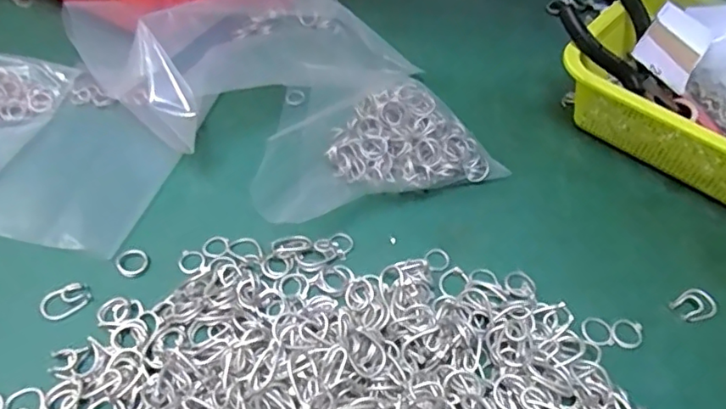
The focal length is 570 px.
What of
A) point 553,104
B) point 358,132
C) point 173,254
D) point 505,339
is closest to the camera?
point 505,339

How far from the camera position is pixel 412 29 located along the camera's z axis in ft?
1.99

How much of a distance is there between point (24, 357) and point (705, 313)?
451 mm

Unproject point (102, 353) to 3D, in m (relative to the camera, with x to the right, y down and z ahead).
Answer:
(-0.164, 0.093, 0.358)

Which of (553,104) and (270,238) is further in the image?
(553,104)

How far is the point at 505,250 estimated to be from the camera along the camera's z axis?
433 millimetres

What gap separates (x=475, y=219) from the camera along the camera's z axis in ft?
1.46

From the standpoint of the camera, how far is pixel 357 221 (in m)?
0.44

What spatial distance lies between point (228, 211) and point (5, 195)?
17.7 cm

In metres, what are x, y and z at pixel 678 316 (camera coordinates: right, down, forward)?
(0.217, 0.077, 0.392)

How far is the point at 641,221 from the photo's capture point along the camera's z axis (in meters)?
0.45

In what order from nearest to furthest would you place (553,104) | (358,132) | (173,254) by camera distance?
1. (173,254)
2. (358,132)
3. (553,104)

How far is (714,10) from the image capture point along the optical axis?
1.675 ft

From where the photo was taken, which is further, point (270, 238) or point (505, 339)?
point (270, 238)

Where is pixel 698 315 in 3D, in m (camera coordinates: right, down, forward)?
(0.230, 0.076, 0.391)

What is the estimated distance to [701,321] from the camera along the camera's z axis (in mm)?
390

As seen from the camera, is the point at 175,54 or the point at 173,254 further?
the point at 175,54

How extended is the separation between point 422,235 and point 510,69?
0.22 metres

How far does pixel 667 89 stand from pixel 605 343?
0.24 meters

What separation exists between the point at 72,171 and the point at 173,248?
4.82 inches

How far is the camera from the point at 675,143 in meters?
0.46

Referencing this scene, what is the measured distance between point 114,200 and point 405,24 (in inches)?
13.68

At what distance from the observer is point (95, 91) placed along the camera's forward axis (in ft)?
1.69
